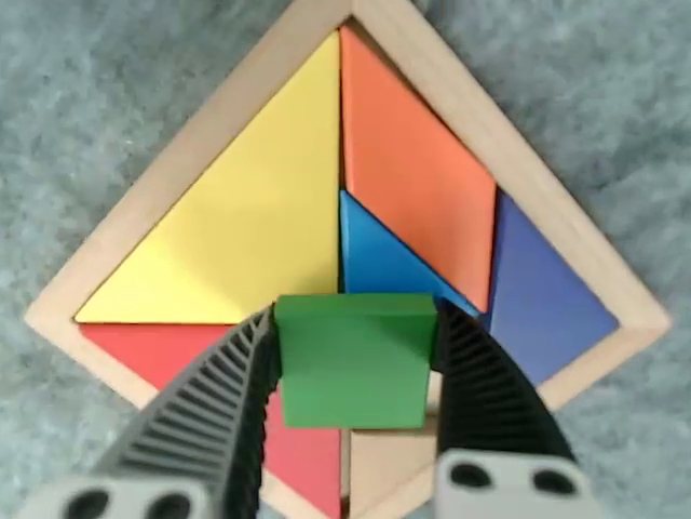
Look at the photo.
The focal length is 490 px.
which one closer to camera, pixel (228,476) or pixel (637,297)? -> Of pixel (228,476) and pixel (637,297), the camera is closer to pixel (228,476).
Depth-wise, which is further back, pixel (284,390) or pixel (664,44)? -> When pixel (284,390) and pixel (664,44) are compared by camera distance, the farther is pixel (284,390).
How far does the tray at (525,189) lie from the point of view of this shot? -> The tray at (525,189) appears at a camera distance of 97 mm.
